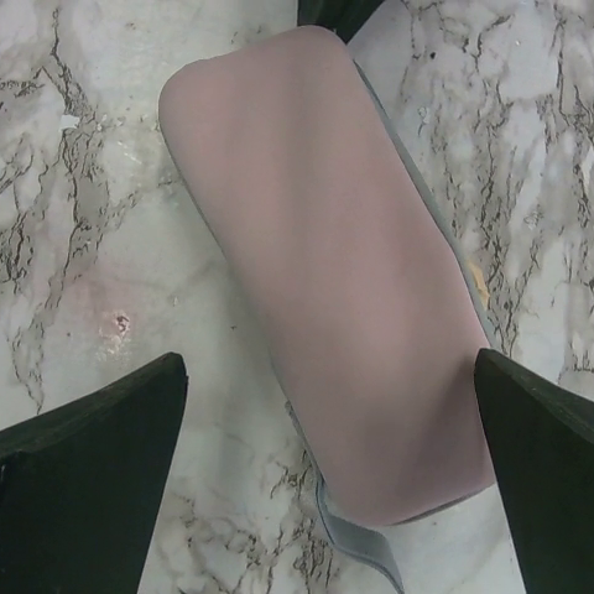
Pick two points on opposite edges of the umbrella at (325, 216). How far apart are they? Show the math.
True span ≈ 15.8 cm
Opposite edges: (255, 44), (445, 506)
Span in the image = √((445 - 255)² + (506 - 44)²) = 500 px
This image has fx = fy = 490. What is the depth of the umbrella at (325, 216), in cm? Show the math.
Distance = focal length · true span / span in the image = 490 · 15.8 / 500 = 15.5 cm
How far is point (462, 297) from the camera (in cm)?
15.3
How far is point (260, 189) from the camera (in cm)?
15.0
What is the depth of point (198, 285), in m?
0.201
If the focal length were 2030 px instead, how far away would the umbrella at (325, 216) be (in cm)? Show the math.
Distance = focal length · true span / span in the image = 2030 · 15.8 / 500 = 64.1 cm
